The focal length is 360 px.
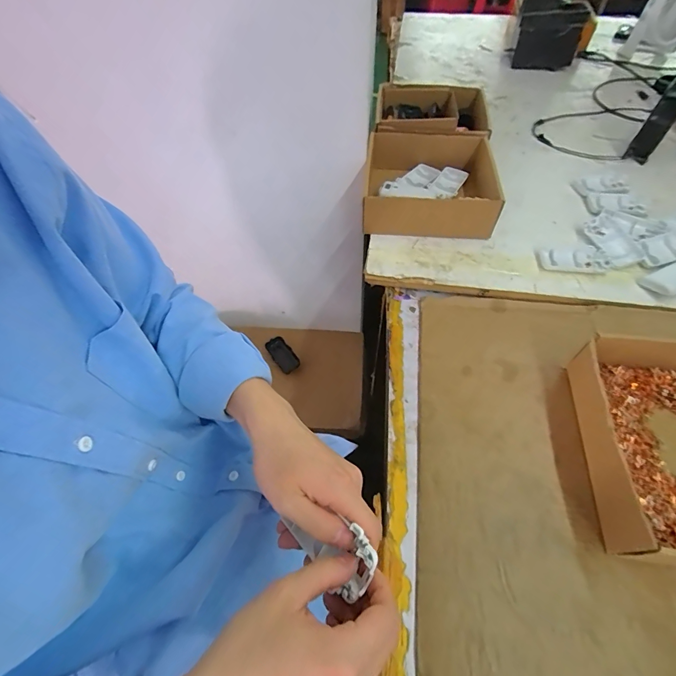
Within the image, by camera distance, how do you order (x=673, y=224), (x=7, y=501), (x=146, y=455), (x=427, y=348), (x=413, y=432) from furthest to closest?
(x=673, y=224) > (x=427, y=348) > (x=413, y=432) > (x=146, y=455) > (x=7, y=501)

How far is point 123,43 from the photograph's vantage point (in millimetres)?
515

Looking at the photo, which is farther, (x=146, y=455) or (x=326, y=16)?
(x=326, y=16)

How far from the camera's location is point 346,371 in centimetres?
94.2

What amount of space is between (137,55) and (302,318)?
0.580 meters

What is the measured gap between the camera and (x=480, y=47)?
3.088ft

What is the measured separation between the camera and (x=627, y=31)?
0.944 metres

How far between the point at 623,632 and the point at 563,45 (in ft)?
3.707

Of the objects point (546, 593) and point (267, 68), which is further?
point (267, 68)

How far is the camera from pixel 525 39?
88.5 cm

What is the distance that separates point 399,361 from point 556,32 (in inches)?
36.44

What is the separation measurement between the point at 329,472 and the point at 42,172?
0.945 ft

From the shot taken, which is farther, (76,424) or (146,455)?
(146,455)

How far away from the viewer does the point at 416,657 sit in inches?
11.92

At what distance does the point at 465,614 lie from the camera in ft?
1.031

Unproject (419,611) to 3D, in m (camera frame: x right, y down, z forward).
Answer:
(0.073, 0.244, 0.320)

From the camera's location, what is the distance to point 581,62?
0.854 metres

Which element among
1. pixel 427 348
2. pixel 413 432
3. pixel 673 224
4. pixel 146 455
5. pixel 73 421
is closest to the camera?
pixel 73 421

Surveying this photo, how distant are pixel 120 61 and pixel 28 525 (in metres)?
0.624

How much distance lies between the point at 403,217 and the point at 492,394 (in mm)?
281

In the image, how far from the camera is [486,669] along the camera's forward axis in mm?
294

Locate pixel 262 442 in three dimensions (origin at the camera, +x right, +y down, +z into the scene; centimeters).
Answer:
(-6.3, 8.7, 29.8)

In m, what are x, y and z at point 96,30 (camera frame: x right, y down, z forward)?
(-0.339, -0.433, 0.503)
